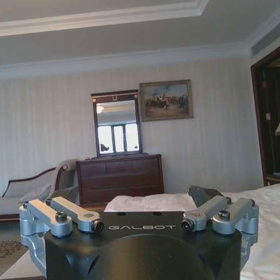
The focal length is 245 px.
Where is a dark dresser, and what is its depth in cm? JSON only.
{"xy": [119, 178], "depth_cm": 326.9}
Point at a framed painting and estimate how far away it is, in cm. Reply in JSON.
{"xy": [167, 100], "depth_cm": 377.0}
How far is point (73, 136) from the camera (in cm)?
379.2
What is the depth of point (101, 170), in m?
3.289
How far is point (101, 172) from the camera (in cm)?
328.8
